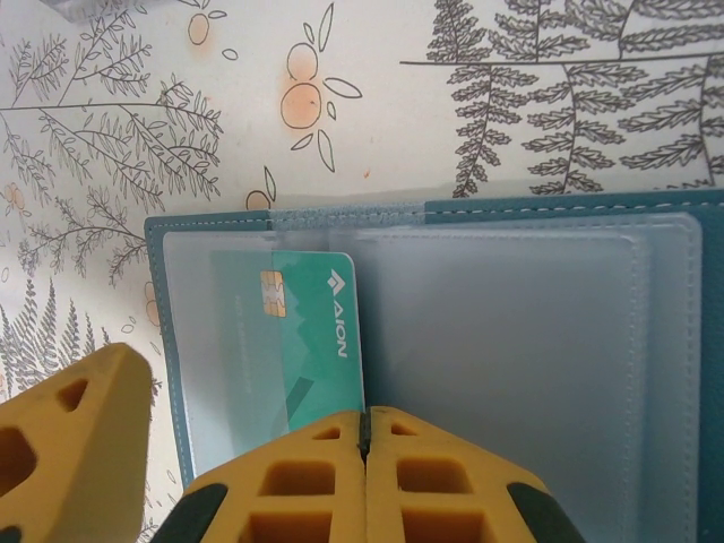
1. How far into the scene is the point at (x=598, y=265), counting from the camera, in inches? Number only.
3.0
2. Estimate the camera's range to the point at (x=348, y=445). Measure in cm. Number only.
7.5
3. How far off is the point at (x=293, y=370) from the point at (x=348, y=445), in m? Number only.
0.039
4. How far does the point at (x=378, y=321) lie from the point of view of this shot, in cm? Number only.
10.3
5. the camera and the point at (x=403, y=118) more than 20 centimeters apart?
No
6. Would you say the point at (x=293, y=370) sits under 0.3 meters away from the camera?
Yes
